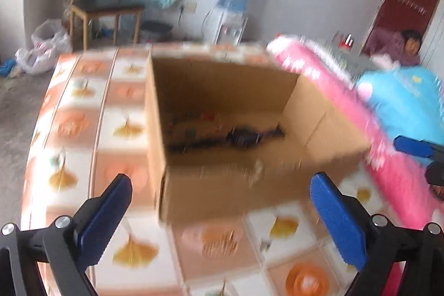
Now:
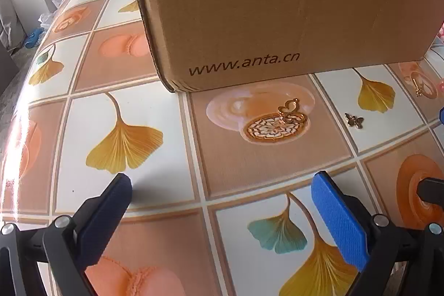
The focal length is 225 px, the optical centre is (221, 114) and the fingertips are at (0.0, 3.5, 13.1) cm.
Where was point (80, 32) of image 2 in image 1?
[83, 147]
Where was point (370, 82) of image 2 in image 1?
[280, 221]
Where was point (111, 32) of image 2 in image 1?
[111, 159]
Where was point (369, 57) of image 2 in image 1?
[288, 195]
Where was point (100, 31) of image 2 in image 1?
[101, 154]
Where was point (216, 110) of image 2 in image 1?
[187, 237]
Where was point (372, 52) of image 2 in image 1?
[292, 192]
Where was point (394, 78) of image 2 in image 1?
[303, 211]
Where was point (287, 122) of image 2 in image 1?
[225, 246]
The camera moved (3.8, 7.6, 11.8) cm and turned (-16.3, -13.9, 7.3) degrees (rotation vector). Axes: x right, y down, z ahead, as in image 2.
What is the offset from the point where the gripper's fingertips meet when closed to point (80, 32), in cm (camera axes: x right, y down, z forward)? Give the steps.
In image 1: (83, 147)
Lens distortion: too large to triangulate
Estimated depth ≈ 20.9 cm
Right of the camera ≈ -16.4 cm
Down from the camera ≈ -9.5 cm
From the fingertips = (right, down, depth) - fingertips = (-16.4, -9.5, 20.9) - (0.0, 3.5, 13.1) = (-16.4, -13.0, 7.8) cm
Between the fingers? no
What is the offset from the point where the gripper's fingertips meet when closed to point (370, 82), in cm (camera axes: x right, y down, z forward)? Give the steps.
In image 1: (280, 221)
Lens distortion: too large to triangulate
Estimated depth ≈ 16.1 cm
Right of the camera ≈ 12.8 cm
Down from the camera ≈ -2.8 cm
From the fingertips = (right, down, depth) - fingertips = (12.8, -2.8, 16.1) - (0.0, 3.5, 13.1) = (12.8, -6.3, 3.0) cm
Between the fingers? no
